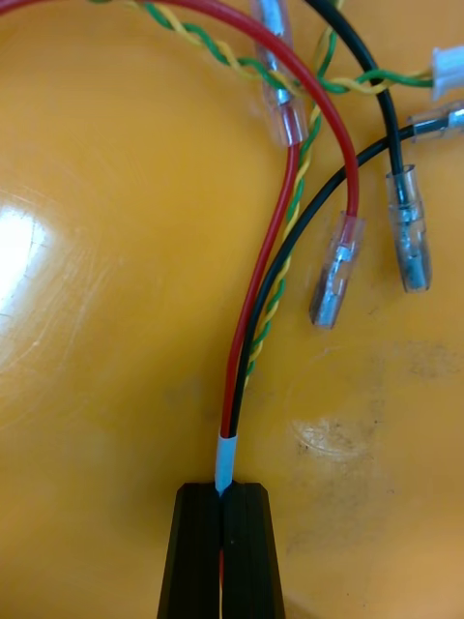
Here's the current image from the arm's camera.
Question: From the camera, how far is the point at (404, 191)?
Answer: 0.069 m

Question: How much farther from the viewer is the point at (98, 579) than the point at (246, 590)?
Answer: 0.041 m

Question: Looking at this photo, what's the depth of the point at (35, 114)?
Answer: 0.066 m

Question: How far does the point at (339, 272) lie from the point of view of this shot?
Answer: 0.074 m

